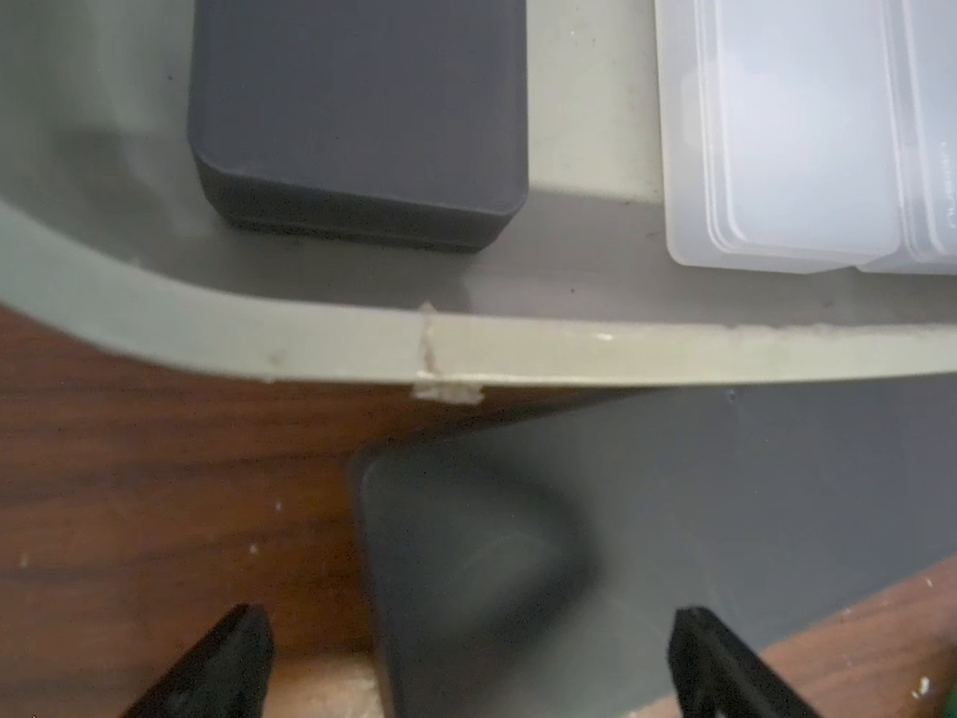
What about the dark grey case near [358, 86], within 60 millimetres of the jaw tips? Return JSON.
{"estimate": false}
